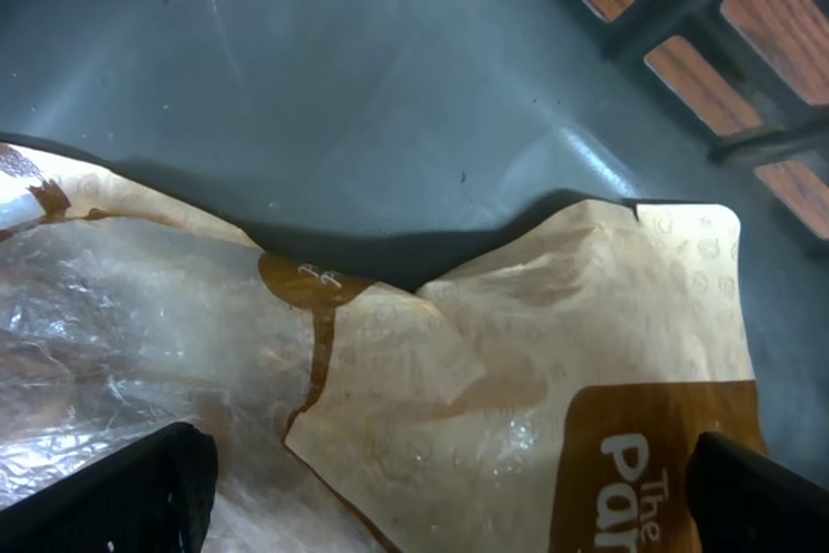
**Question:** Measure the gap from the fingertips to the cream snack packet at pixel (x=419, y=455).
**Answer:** 0.2 in

